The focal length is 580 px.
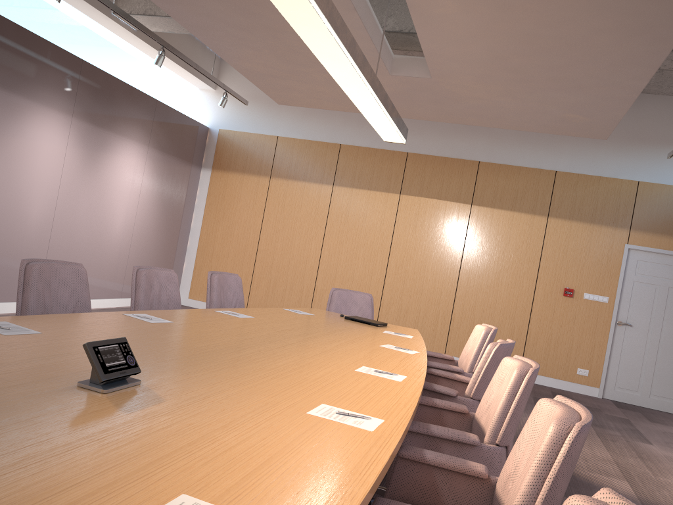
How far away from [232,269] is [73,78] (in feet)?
12.8

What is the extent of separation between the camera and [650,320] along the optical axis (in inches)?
313

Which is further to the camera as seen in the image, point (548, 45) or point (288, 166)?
point (288, 166)

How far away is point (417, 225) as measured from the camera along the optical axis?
884 cm

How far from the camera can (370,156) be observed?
9105mm

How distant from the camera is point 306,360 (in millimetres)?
2861

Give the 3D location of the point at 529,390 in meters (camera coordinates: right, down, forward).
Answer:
(0.85, 0.61, 2.58)

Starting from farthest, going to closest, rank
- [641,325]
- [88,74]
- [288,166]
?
[288,166] → [641,325] → [88,74]

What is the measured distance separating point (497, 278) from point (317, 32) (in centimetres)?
619

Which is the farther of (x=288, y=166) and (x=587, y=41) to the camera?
(x=288, y=166)

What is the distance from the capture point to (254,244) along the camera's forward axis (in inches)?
376

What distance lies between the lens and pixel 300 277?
367 inches

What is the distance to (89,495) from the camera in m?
1.11

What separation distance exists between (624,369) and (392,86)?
5.16m

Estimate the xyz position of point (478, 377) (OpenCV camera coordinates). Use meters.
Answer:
(0.84, 0.74, 3.45)

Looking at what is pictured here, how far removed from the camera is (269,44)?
212 inches

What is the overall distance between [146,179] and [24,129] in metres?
2.31

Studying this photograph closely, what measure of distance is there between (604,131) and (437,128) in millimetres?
3000

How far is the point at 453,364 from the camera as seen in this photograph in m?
4.91

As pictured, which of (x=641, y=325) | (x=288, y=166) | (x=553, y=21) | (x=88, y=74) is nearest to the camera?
(x=553, y=21)

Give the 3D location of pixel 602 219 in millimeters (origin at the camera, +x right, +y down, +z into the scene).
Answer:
(3717, -464, 8149)

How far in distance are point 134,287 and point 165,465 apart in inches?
119

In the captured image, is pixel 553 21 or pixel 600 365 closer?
pixel 553 21
